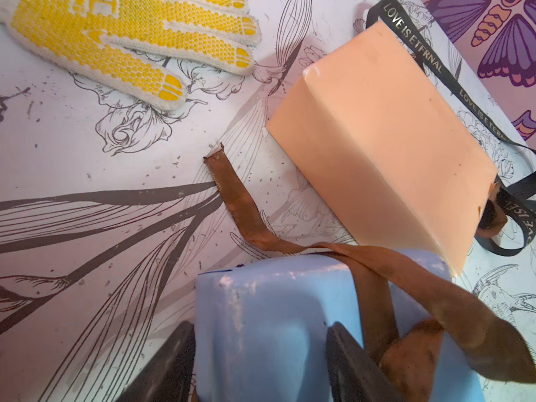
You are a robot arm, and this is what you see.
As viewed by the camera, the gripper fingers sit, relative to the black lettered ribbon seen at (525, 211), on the left.
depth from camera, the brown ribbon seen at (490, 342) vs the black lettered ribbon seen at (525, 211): closer
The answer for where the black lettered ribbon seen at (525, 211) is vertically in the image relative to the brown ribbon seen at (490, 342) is up.
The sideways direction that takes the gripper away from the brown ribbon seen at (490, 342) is left.
